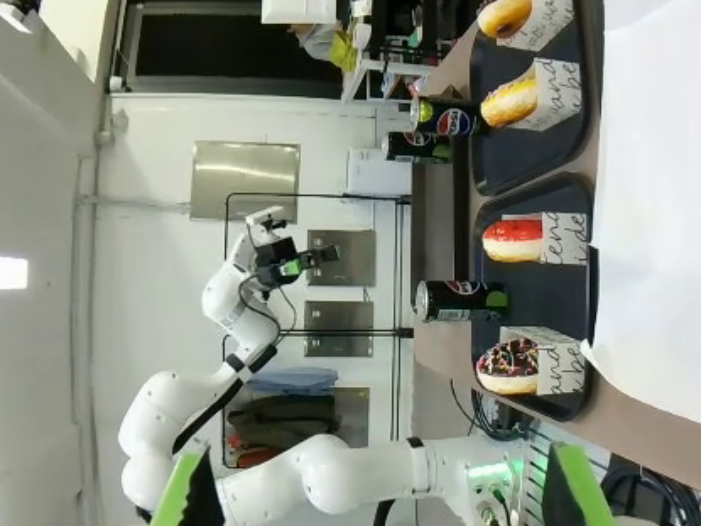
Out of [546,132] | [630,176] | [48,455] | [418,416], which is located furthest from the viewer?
[418,416]

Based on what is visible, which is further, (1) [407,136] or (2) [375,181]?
(2) [375,181]

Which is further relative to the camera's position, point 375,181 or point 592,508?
point 375,181

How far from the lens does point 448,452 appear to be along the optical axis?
1.089m

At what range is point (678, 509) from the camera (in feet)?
1.962

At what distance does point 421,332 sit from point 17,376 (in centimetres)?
289.1

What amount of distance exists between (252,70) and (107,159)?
1262 millimetres

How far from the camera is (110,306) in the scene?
166.22 inches

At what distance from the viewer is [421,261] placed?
124.0 cm

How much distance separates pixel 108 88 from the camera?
4212 millimetres

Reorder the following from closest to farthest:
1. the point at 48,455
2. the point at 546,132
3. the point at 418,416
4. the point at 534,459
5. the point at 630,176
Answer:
1. the point at 630,176
2. the point at 546,132
3. the point at 534,459
4. the point at 48,455
5. the point at 418,416

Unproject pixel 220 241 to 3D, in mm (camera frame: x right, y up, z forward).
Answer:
(-929, 160, 4307)

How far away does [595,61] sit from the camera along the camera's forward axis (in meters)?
0.565

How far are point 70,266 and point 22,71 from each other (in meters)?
1.368

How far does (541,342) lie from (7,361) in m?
3.300

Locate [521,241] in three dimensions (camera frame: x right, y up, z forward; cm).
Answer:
(17.4, 2.3, 60.8)

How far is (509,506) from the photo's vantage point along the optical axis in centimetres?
103.9

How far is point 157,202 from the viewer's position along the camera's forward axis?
4.275 m

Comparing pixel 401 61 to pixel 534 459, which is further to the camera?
pixel 401 61

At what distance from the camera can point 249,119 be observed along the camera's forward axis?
14.279ft

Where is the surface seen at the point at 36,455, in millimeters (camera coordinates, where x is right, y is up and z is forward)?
(-1926, -1155, 3269)

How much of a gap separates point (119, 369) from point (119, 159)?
5.034 ft

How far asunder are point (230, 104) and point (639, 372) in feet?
13.909
